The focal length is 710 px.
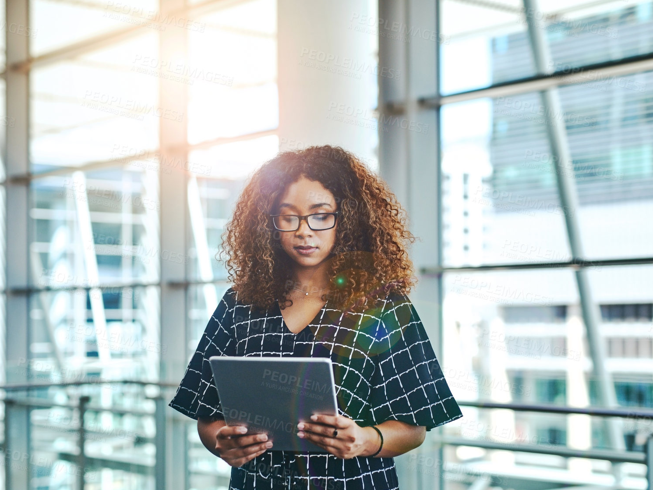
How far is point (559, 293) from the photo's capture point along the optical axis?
132 inches

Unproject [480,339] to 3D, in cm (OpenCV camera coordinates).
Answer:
(77, 47, 355)

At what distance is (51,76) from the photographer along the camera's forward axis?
6.01m

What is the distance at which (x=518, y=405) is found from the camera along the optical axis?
2357 millimetres

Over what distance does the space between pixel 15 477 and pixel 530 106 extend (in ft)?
10.6

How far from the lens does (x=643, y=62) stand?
2.94m

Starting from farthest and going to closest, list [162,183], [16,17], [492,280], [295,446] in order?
[16,17] > [162,183] > [492,280] > [295,446]

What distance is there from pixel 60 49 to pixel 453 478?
4.71 meters

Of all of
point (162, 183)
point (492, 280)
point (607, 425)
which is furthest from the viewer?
point (162, 183)

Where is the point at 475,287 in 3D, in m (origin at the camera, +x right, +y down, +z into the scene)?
(0.73, 0.21, 3.46)

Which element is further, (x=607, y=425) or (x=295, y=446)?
(x=607, y=425)

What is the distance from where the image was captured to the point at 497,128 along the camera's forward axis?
11.5 feet

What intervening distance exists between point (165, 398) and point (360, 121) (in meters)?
1.62

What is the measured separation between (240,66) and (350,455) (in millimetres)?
3978

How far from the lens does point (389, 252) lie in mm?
1449

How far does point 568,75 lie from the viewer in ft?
10.2

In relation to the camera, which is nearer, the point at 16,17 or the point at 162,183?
the point at 162,183

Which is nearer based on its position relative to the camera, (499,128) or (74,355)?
(499,128)

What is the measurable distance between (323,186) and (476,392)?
2306 mm

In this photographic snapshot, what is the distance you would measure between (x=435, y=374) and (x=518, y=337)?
2309mm

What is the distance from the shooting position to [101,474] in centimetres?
340

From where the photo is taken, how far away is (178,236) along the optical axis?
4877mm

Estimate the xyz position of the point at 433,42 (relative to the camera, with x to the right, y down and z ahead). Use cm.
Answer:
(52, -99, 346)
